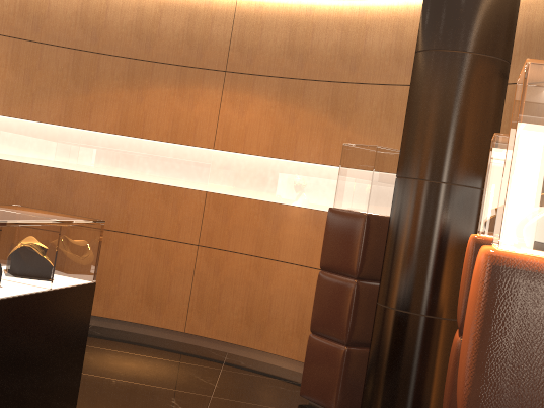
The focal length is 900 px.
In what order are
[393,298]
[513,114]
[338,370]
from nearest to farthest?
[513,114], [393,298], [338,370]

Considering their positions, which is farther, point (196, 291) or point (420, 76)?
point (196, 291)

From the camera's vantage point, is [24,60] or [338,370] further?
[24,60]

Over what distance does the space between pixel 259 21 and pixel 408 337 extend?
12.4 feet

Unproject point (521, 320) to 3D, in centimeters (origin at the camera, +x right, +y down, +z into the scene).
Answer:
(62, 29, 232)

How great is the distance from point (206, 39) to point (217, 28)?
15cm

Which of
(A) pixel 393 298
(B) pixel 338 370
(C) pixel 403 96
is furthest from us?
(C) pixel 403 96

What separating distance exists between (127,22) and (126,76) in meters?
0.52

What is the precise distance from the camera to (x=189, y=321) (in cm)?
846

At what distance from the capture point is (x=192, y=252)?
333 inches

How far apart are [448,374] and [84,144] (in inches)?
197

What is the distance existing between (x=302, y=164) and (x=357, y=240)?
1668 mm

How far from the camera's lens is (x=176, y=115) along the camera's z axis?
27.9 ft

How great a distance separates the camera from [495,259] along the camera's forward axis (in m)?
2.34

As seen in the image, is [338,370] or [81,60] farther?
[81,60]

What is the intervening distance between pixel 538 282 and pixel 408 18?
561cm

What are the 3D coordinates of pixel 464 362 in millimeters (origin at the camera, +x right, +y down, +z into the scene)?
(496, 410, 2390)

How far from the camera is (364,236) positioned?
6.60 m

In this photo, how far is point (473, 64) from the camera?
5688 millimetres

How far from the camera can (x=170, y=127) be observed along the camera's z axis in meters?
8.52

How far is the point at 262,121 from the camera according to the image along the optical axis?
8.32m

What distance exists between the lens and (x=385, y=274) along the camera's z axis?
593 centimetres

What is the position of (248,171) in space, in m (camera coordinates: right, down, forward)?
(-0.22, -0.30, 8.35)
